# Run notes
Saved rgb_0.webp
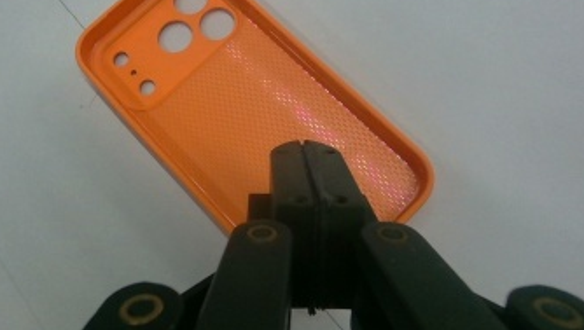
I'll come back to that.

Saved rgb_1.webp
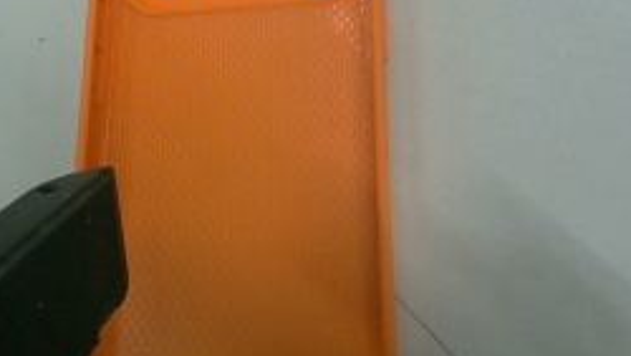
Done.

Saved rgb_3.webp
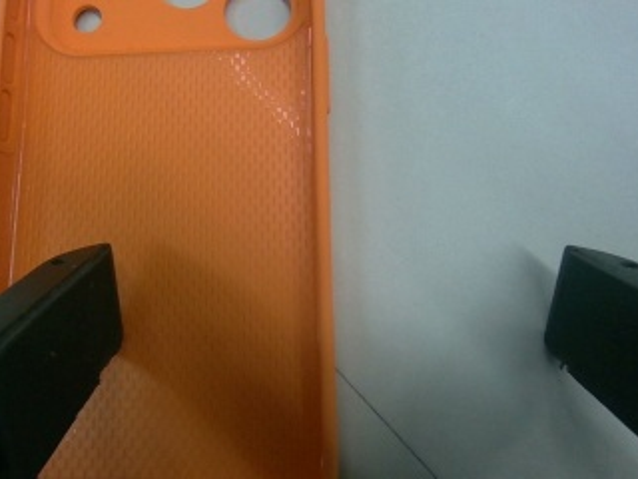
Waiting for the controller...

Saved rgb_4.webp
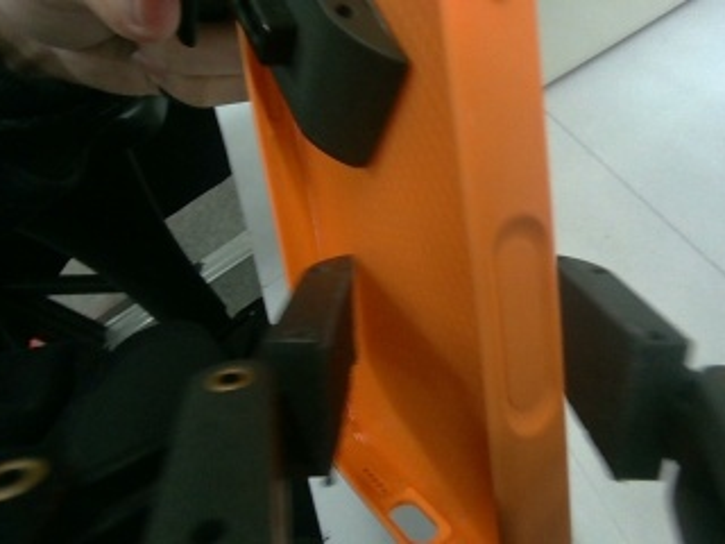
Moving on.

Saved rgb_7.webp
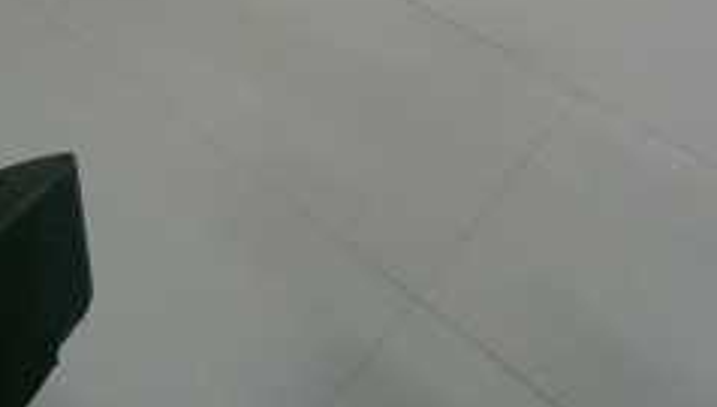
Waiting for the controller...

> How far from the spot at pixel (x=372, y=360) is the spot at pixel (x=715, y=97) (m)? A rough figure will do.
They're about 0.14 meters apart.
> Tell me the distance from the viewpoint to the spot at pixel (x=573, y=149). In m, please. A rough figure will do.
The camera is 0.22 meters from the spot at pixel (x=573, y=149).
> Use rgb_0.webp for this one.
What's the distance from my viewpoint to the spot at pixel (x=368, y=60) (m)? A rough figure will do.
Somewhere near 0.17 meters.
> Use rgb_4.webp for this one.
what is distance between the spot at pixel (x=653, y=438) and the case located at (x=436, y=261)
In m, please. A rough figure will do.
The distance is about 0.04 meters.
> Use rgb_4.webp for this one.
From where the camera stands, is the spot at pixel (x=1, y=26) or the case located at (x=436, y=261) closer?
the case located at (x=436, y=261)
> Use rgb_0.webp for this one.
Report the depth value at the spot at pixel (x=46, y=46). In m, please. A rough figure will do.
It's 0.18 meters away.
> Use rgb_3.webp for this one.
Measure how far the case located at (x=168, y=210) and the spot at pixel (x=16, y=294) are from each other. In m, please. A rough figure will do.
It's about 0.04 meters.
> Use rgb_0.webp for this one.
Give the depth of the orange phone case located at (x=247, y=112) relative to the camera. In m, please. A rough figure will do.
I'd say 0.16 meters.
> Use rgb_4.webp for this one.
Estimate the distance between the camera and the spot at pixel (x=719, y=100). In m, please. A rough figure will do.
Approximately 0.23 meters.
